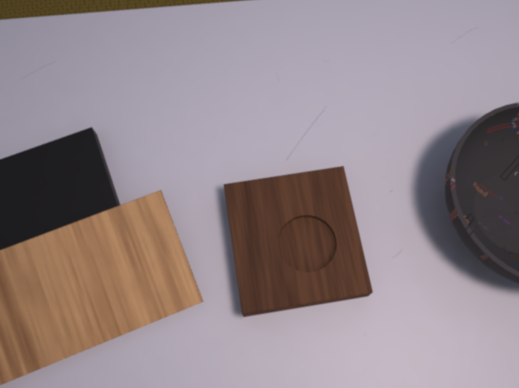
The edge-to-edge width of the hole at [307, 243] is 4.4 cm.
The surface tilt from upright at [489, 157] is 49°.
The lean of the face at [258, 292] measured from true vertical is 90°.
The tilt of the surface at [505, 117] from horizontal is 80°.
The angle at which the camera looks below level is 70°.
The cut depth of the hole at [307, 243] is 0.5 cm.
